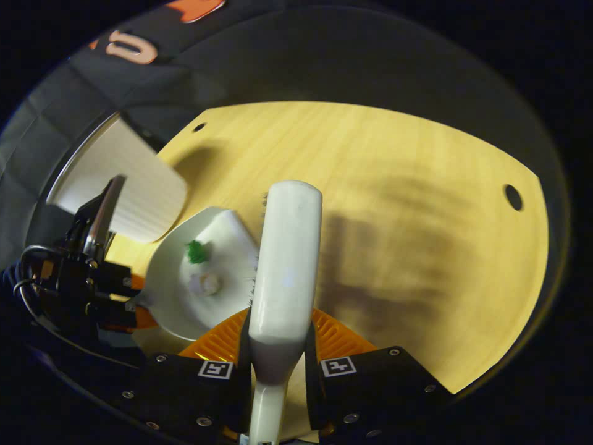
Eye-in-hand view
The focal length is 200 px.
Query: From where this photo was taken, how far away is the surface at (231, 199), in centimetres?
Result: 31.3cm
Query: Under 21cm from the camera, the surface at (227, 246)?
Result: No
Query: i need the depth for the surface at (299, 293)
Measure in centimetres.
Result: 10.1cm
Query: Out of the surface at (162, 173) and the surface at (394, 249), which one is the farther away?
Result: The surface at (162, 173)
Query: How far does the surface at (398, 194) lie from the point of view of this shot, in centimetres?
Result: 23.8cm
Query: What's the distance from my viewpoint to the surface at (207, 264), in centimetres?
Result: 26.9cm
